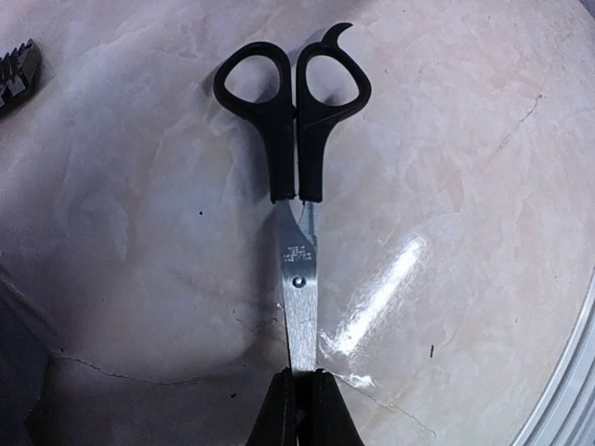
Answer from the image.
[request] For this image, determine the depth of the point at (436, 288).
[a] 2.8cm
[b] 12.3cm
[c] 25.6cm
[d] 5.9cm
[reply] b
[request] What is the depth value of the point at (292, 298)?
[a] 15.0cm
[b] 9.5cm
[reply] b
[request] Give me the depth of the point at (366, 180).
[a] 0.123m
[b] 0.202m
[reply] a
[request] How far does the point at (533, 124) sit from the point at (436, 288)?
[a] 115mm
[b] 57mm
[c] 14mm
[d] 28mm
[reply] a
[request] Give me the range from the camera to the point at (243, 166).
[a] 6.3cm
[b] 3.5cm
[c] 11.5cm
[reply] c
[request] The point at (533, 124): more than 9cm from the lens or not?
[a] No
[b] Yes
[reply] b
